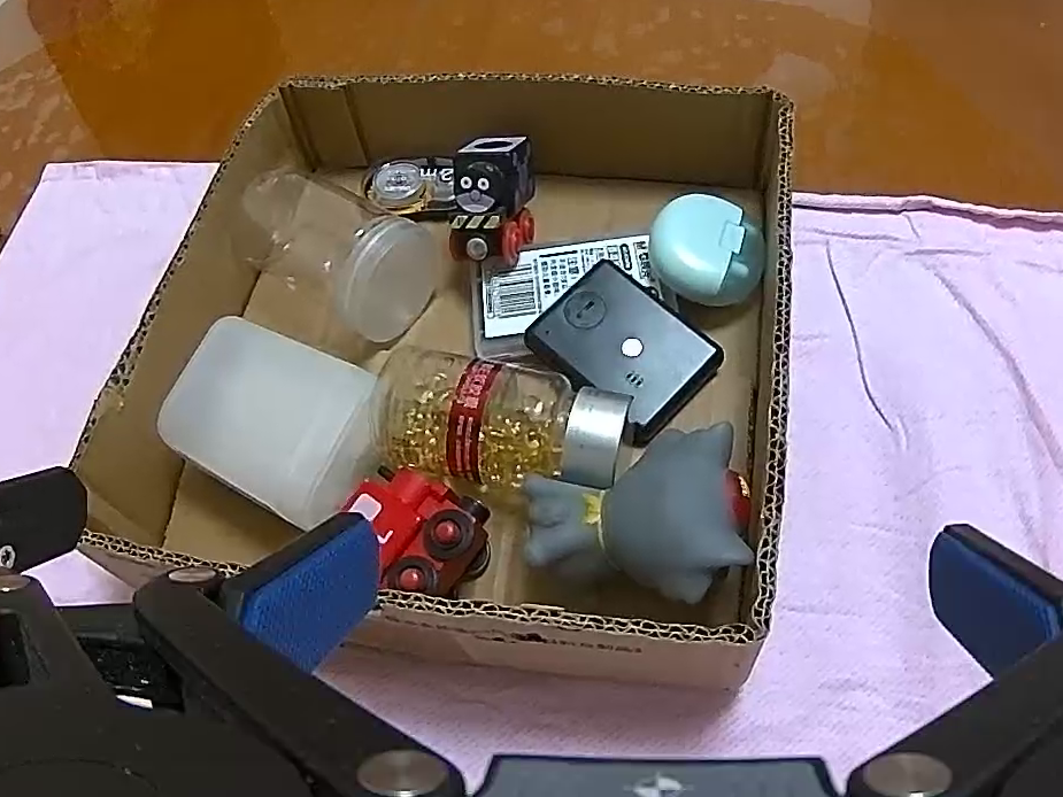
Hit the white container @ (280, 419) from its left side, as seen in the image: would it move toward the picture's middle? yes
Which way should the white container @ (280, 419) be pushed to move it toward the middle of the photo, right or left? right
